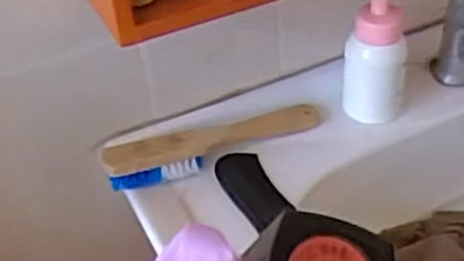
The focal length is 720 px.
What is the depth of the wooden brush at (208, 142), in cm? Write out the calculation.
Edge pixels: (104, 168), (322, 121)
Physical span across the view ≈ 22.4 cm
Span in pixels = √((322 - 104)² + (168 - 121)²) = 223 px
Depth = focal length · physical span / span in pixels = 720 · 22.4 / 223 = 72.3 cm
